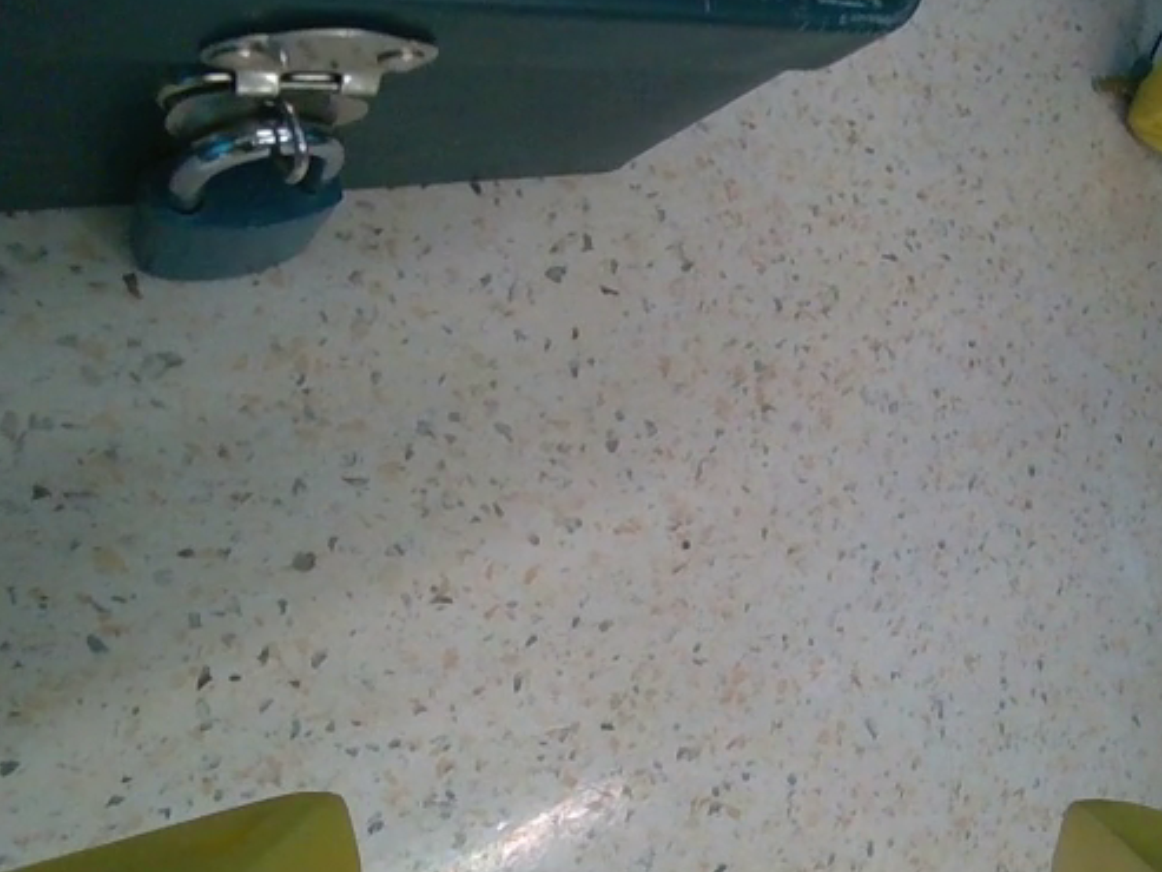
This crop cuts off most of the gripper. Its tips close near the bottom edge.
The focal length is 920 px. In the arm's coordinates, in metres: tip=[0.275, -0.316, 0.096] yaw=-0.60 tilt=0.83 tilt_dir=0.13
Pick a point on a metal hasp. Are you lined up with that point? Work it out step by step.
Metal hasp: at (314, 55)
Where the gripper would land if lowered vertically: (404, 720)
Error right in the picture ≈ -0.034 m
Error up in the picture ≈ 0.078 m
Picture right, in the arm's axes = (cos(yaw), sin(yaw)) = (cos(-0.60), sin(-0.60)) = (0.825, -0.565)
Picture up, in the arm's axes = (-sin(yaw), cos(yaw)) = (0.565, 0.825)
Move = error right · picture right + error up · picture up = -0.034 · (0.825, -0.565) + 0.078 · (0.565, 0.825) = (0.016, 0.084) m
New position = tip + move = (0.275, -0.316) + (0.016, 0.084) = (0.291, -0.232) m
Length of the move = √(0.016² + 0.084²) = 0.086 m
Lined up (within 0.02 m)? 0.086 ≥ 0.02, so no
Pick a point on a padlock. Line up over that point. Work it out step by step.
Padlock: at (232, 187)
Where the gripper would land if lowered vertically: (404, 720)
Error right in the picture ≈ -0.034 m
Error up in the picture ≈ 0.077 m
Picture right, in the arm's axes = (cos(yaw), sin(yaw)) = (cos(-0.60), sin(-0.60)) = (0.825, -0.565)
Picture up, in the arm's axes = (-sin(yaw), cos(yaw)) = (0.565, 0.825)
Move = error right · picture right + error up · picture up = -0.034 · (0.825, -0.565) + 0.077 · (0.565, 0.825) = (0.015, 0.083) m
New position = tip + move = (0.275, -0.316) + (0.015, 0.083) = (0.290, -0.233) m
Length of the move = √(0.015² + 0.083²) = 0.084 m
Lined up before moving (within 0.02 m)? 0.084 ≥ 0.02, so no
